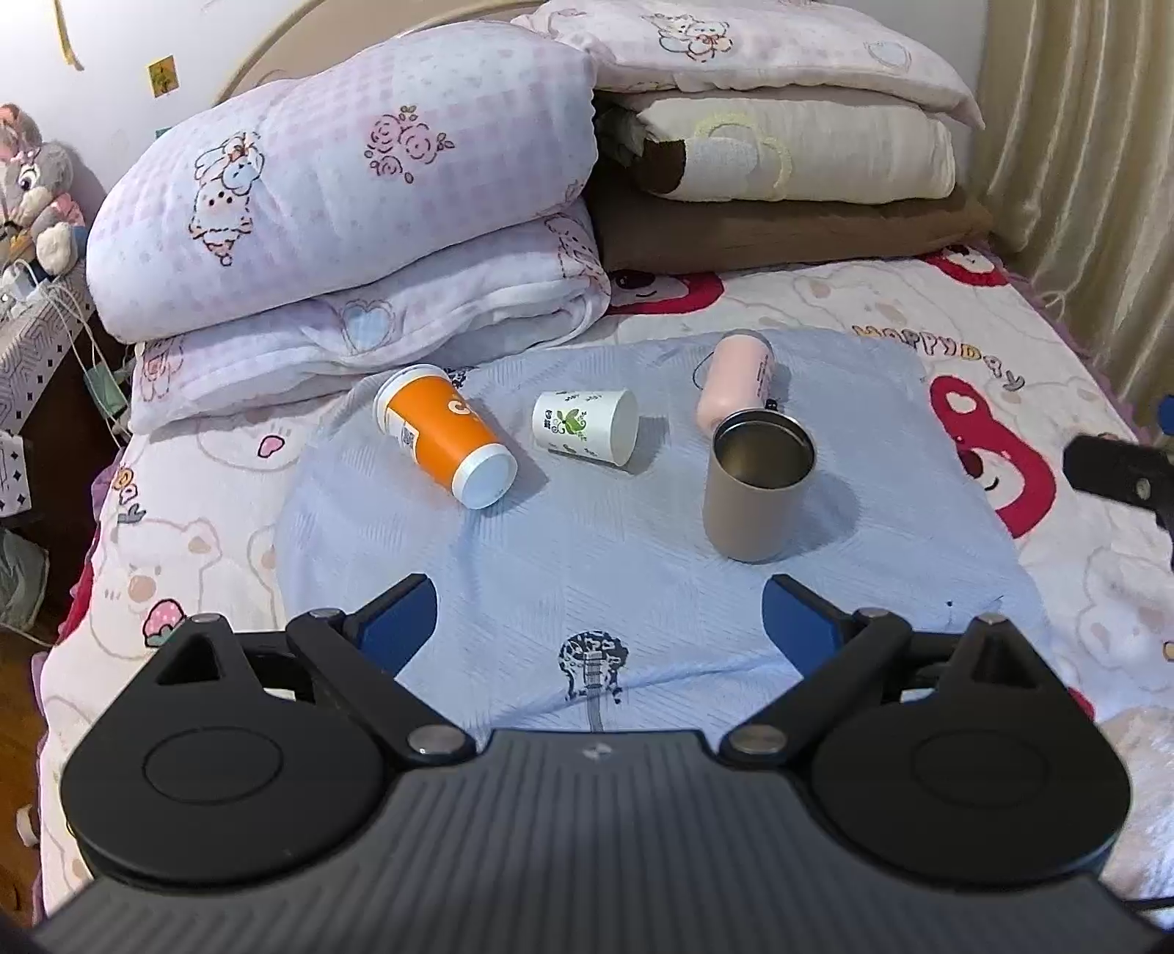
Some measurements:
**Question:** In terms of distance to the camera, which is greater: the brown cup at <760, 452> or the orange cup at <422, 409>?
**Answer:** the orange cup

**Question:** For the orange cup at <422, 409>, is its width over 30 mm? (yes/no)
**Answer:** yes

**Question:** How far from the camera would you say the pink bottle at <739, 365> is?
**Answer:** Close to 49.1 cm.

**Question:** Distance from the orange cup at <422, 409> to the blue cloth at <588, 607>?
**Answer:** That's roughly 22.3 cm.

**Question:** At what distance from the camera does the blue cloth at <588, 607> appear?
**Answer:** The camera is 41.2 cm from the blue cloth at <588, 607>.

